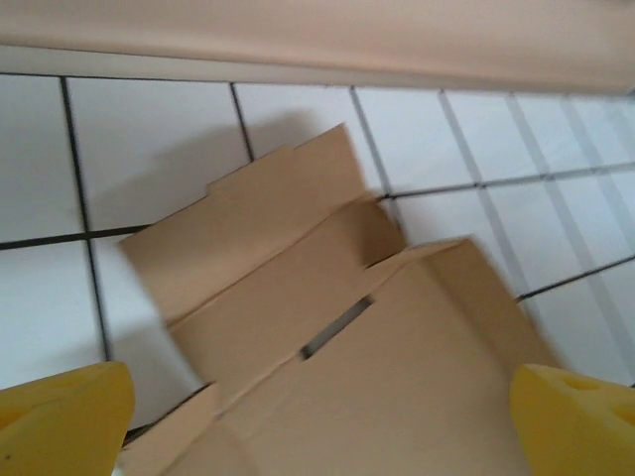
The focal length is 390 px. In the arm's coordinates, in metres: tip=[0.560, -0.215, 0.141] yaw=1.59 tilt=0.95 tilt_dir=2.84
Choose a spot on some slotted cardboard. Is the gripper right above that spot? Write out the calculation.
Slotted cardboard: pixel (299, 288)
Spot straight below the gripper: (218, 399)
Error right in the image ~ 0.043 m
Error up in the image ~ 0.064 m
Image right, in the arm's axes = (cos(yaw), sin(yaw)) = (cos(1.59), sin(1.59)) = (-0.019, 1.000)
Image up, in the arm's axes = (-sin(yaw), cos(yaw)) = (-1.000, -0.019)
Move = error right * image right + error up * image up = 0.043 * (-0.019, 1.000) + 0.064 * (-1.000, -0.019) = (-0.065, 0.042) m
Target = tip + move = (0.560, -0.215) + (-0.065, 0.042) = (0.495, -0.173) m
Length of the move = sqrt((-0.065)**2 + 0.042**2) = 0.077 m
Lined up (within 0.02 m)? 0.077 >= 0.02, so no
